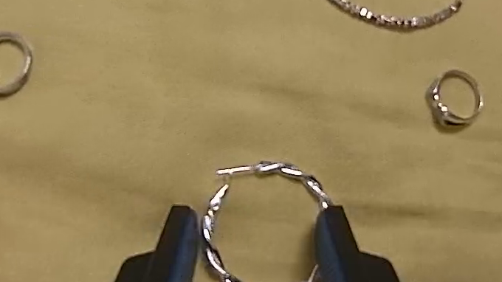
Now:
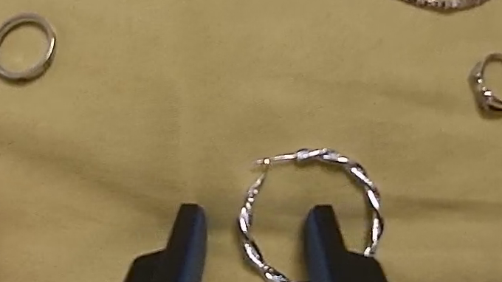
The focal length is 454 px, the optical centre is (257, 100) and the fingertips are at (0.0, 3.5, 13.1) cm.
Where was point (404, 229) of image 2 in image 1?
[374, 235]
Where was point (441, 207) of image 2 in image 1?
[403, 215]
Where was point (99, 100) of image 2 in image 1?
[75, 114]
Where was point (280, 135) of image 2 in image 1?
[245, 147]
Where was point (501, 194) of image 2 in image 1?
[458, 203]
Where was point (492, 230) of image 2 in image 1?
[449, 237]
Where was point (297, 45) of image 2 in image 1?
[265, 60]
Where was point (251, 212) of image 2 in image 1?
[215, 220]
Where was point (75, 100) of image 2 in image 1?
[52, 114]
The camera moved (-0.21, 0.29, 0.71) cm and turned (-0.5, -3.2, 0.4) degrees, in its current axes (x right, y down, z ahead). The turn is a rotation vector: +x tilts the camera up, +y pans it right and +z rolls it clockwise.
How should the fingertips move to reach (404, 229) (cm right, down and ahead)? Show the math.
Same point in image 1: (374, 235)
Lens distortion: too large to triangulate
Estimated depth ≈ 11.1 cm
Right of the camera ≈ 3.9 cm
Down from the camera ≈ 3.4 cm
Offset = (right, down, depth) - fingertips = (3.9, 3.4, 11.1) - (0.0, 3.5, 13.1) = (3.9, -0.1, -2.0) cm
Is that point where the fingertips would close? maybe
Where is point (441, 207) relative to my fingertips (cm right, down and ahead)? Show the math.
Same point in image 1: (403, 215)
Lens distortion: too large to triangulate
Estimated depth ≈ 11.3 cm
Right of the camera ≈ 5.0 cm
Down from the camera ≈ 2.9 cm
Offset = (right, down, depth) - fingertips = (5.0, 2.9, 11.3) - (0.0, 3.5, 13.1) = (5.0, -0.6, -1.8) cm
Is that point where the fingertips would close? maybe
